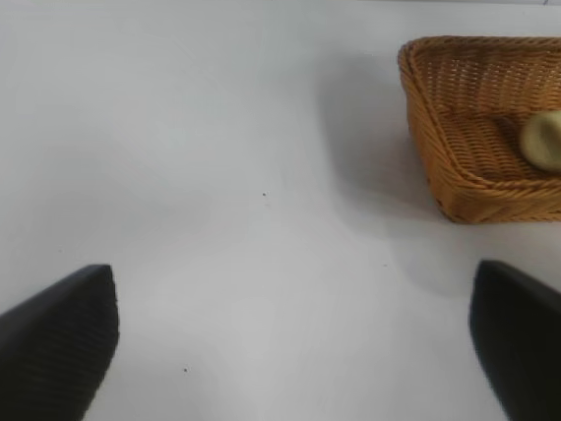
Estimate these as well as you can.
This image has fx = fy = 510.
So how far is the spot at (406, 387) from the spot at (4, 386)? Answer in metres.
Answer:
0.344
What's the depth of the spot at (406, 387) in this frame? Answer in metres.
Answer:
0.379
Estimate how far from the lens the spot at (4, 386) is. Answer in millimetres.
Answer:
81
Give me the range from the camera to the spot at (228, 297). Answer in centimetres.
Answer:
41.1
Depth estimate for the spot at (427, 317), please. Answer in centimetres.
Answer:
41.0
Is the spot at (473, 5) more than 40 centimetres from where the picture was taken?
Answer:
Yes
